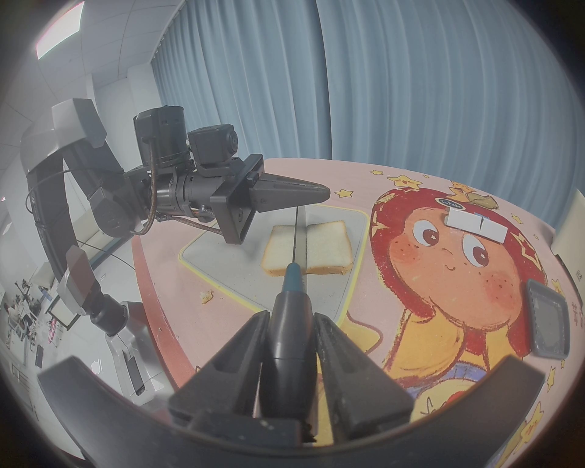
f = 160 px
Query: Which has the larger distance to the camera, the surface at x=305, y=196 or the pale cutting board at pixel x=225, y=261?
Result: The pale cutting board at pixel x=225, y=261
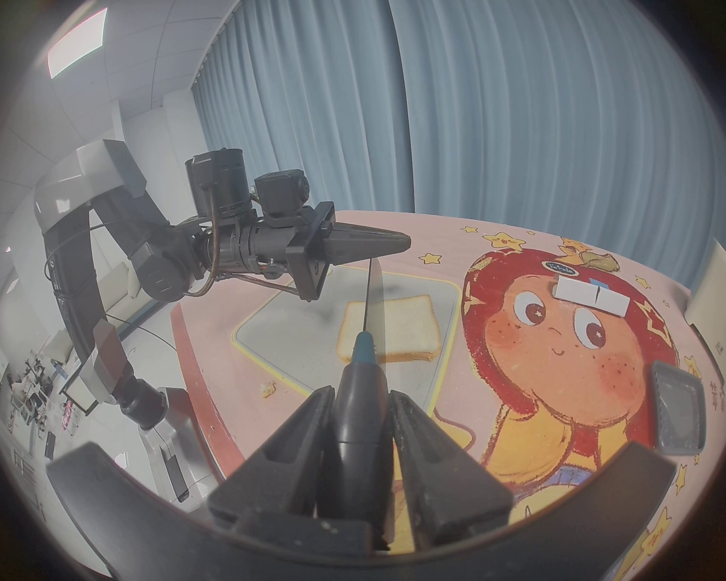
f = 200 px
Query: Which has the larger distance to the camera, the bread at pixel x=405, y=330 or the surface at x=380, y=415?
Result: The bread at pixel x=405, y=330
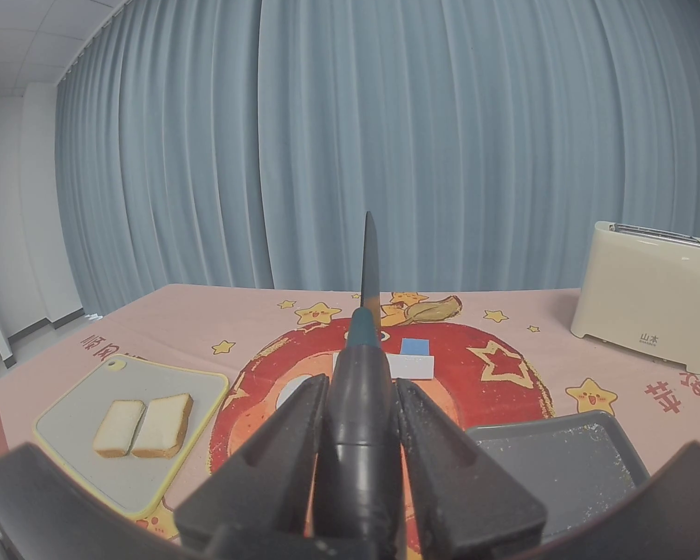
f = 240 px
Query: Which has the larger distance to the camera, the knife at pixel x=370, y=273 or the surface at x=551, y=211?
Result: The surface at x=551, y=211
